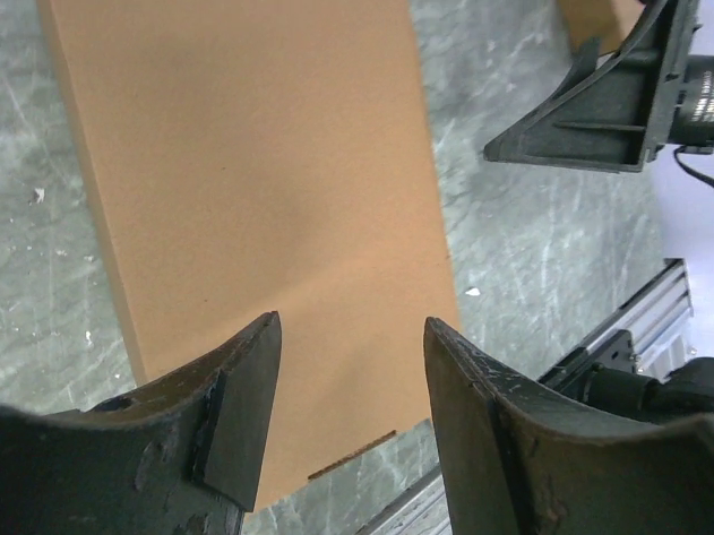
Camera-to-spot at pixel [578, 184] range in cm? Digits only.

47.6

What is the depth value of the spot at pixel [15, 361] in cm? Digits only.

20.9

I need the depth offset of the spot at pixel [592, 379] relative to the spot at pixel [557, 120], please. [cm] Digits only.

19.9

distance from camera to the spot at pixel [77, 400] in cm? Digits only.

22.3

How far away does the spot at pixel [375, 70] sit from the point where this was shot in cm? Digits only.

24.6

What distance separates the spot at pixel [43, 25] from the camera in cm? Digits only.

21.3

